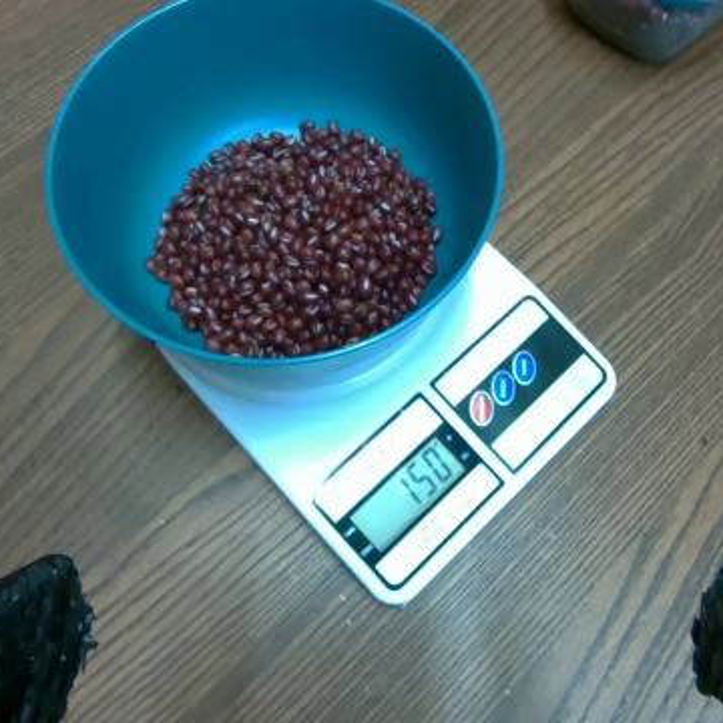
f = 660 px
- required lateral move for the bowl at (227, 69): left
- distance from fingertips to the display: 194 millimetres
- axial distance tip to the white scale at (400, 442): 176 millimetres
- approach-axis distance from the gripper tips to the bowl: 246 millimetres
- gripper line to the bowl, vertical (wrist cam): up 63 millimetres
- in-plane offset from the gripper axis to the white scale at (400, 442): left 2 millimetres, down 88 millimetres
